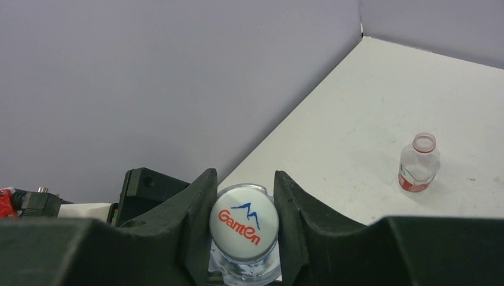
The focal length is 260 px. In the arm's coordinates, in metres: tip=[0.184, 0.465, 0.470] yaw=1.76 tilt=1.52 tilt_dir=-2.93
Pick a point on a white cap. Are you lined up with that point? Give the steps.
White cap: at (243, 215)
Spot straight below the gripper: (352, 284)
Error right in the picture ≈ 0.010 m (measured parallel to the ground, though from here the point appears left of the landing spot)
Error up in the picture ≈ -0.033 m (measured parallel to the ground, though from here the point appears above the landing spot)
Picture right, in the arm's axes = (cos(yaw), sin(yaw)) = (cos(1.76), sin(1.76)) = (-0.188, 0.982)
Picture up, in the arm's axes = (-sin(yaw), cos(yaw)) = (-0.982, -0.188)
Move = error right × picture right + error up × picture up = 0.010 × (-0.188, 0.982) + (-0.033) × (-0.982, -0.188) = (0.031, 0.016) m
Goal = tip + move = (0.184, 0.465) + (0.031, 0.016) = (0.215, 0.481) m
Length of the move = √(0.031² + 0.016²) = 0.035 m
Lined up (within 0.02 m)? 0.035 ≥ 0.02, so no
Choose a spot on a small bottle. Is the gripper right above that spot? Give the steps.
Small bottle: at (421, 165)
Spot straight below the gripper: (352, 284)
Error right in the picture ≈ 0.165 m
Error up in the picture ≈ 0.155 m
Picture right, in the arm's axes = (cos(yaw), sin(yaw)) = (cos(1.76), sin(1.76)) = (-0.188, 0.982)
Picture up, in the arm's axes = (-sin(yaw), cos(yaw)) = (-0.982, -0.188)
Move = error right × picture right + error up × picture up = 0.165 × (-0.188, 0.982) + 0.155 × (-0.982, -0.188) = (-0.183, 0.133) m
Goal = tip + move = (0.184, 0.465) + (-0.183, 0.133) = (0.001, 0.598) m
Length of the move = √((-0.183)² + 0.133²) = 0.226 m
Lined up (within 0.02 m)? 0.226 ≥ 0.02, so no
